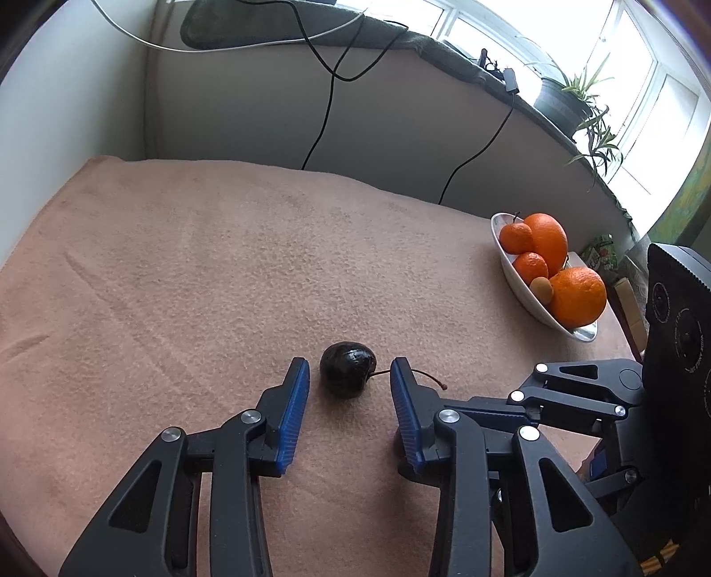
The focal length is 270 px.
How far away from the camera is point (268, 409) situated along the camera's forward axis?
0.085 m

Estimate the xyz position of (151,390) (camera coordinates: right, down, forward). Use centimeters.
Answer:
(-9.3, 4.5, 9.6)

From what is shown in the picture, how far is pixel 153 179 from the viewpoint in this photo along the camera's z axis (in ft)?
0.585

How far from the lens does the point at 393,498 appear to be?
0.101 meters

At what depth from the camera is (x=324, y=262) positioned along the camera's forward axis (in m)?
0.180

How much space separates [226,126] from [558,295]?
1.475ft

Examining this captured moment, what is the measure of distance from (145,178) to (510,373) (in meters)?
0.344

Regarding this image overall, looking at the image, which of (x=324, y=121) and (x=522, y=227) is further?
(x=324, y=121)

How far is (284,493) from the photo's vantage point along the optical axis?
0.091 metres

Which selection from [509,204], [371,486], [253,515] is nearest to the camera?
[253,515]

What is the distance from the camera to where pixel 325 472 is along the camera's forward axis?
0.102m

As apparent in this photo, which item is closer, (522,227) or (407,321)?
(407,321)

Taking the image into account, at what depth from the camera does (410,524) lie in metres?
0.093

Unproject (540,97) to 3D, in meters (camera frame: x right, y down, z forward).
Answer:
(0.450, -0.465, 0.395)

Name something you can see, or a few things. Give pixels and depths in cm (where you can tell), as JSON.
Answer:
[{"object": "dark cherry", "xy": [348, 369], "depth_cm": 12.1}, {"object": "potted plant", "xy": [565, 107]}, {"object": "white flowered plate", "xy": [525, 293], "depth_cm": 20.3}, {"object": "grey upholstered ledge", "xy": [389, 36]}, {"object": "pink blanket", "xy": [213, 266], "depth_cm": 14.9}]

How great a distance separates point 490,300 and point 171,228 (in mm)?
262

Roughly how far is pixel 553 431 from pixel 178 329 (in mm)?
266

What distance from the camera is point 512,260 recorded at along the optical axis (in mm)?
244
